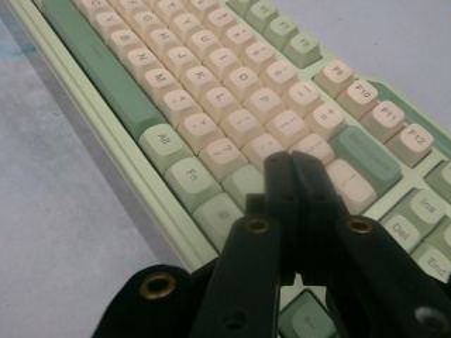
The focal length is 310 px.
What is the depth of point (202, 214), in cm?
12.8
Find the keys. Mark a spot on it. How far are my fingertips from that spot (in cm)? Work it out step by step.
Where the fingertips would meet: pixel (288, 186), depth ≈ 11.2 cm
Keys: pixel (248, 127), depth ≈ 15.2 cm
Forward = object depth - fingertip depth = 15.2 - 11.2 = 4.0 cm
Right of the fingertips ≈ -1.7 cm
Down from the fingertips ≈ -2.7 cm
Straight-line distance = √(forward² + right² + down²) = √(4.0² + (-1.7)² + (-2.7)²) = 5.1 cm
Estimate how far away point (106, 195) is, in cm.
15.4
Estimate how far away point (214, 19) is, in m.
0.189
